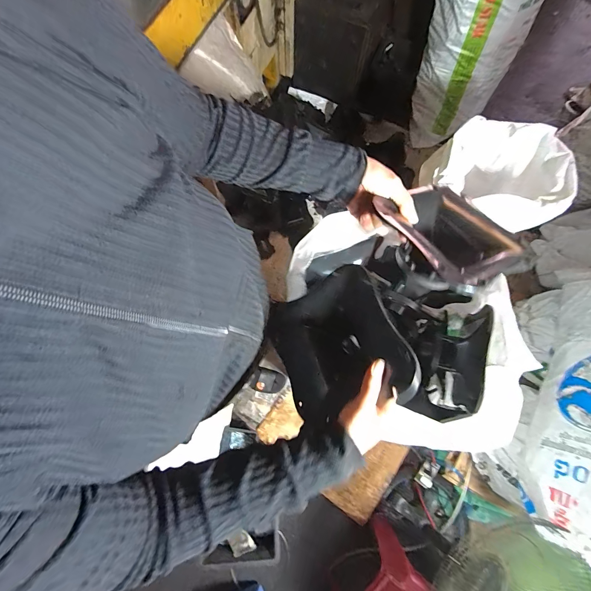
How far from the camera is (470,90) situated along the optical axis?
1.428 metres

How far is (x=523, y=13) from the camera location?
1.138 meters

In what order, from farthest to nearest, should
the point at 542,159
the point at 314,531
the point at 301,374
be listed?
the point at 314,531, the point at 542,159, the point at 301,374

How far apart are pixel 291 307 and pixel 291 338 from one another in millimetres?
47

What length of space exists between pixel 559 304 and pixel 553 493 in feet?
2.143

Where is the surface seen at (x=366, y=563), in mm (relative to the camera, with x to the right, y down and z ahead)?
(248, 941, 1083)

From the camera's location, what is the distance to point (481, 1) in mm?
1109

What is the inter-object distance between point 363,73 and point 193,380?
1754 millimetres

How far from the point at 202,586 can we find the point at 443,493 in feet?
3.272

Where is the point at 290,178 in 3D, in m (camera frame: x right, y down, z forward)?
(-0.008, -0.162, 0.427)

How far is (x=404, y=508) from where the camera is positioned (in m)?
1.198

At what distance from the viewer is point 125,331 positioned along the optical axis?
0.633 feet

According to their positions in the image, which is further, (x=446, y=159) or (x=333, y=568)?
(x=333, y=568)

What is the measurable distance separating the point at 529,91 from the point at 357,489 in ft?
7.744

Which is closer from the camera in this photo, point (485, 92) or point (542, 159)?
point (542, 159)

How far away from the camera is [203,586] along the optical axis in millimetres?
1127

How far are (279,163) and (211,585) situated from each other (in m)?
1.466

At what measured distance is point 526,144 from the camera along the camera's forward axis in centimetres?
90.3

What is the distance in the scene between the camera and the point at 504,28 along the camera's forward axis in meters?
1.162

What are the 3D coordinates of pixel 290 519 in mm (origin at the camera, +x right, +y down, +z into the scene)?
(-25, 914, 1254)

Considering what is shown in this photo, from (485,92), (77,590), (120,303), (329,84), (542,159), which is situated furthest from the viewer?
(329,84)

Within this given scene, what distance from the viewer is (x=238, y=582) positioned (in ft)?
3.715

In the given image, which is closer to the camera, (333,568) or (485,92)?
(333,568)
